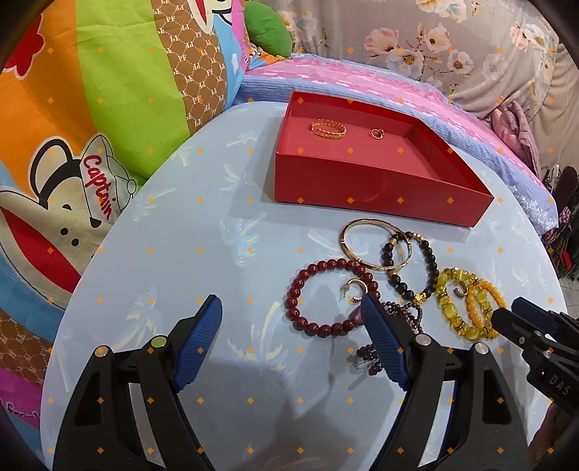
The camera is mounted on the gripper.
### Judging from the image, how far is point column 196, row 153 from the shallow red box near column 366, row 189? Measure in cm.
20.4

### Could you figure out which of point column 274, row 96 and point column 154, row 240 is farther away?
point column 274, row 96

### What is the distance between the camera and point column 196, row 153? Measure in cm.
24.9

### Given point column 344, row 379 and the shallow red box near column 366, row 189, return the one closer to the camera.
point column 344, row 379

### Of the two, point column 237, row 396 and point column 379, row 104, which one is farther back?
point column 379, row 104

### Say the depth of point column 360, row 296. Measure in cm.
14.9

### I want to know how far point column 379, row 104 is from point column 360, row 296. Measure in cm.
47.4

